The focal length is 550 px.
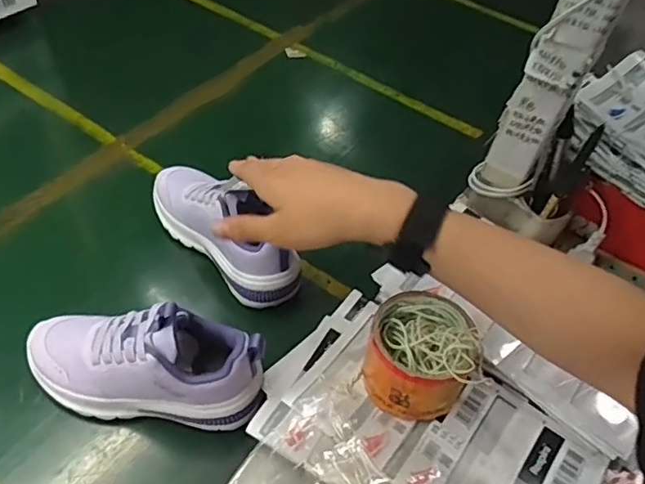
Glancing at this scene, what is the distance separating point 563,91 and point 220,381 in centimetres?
37.3

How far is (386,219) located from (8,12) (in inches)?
29.16

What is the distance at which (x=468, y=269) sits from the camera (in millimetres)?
367

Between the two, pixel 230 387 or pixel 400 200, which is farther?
pixel 230 387

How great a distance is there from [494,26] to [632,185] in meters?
0.54

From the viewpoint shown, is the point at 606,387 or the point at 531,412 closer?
the point at 606,387

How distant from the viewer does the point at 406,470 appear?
0.43 meters

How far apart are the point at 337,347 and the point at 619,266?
0.30 m

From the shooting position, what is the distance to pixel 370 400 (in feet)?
1.54

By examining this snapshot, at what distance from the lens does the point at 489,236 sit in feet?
1.19

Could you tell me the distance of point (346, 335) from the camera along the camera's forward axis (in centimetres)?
51.2

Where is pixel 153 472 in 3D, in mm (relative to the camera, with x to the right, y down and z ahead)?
(-141, 191, 440)

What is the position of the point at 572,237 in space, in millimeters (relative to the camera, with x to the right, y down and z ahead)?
(258, -3, 596)

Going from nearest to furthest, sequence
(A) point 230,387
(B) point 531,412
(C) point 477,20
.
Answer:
(A) point 230,387 < (B) point 531,412 < (C) point 477,20

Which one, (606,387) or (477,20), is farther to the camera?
(477,20)

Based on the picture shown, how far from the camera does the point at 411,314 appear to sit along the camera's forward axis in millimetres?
474

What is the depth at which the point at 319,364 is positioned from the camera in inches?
19.14

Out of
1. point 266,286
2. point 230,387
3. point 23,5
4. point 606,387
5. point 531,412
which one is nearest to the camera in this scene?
point 606,387

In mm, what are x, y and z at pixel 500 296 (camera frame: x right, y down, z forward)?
(112, 36, 360)

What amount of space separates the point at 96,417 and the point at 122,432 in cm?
2.6

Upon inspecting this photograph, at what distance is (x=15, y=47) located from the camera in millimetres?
863

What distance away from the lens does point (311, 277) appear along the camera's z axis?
593 mm

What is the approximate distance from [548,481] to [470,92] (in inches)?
30.07
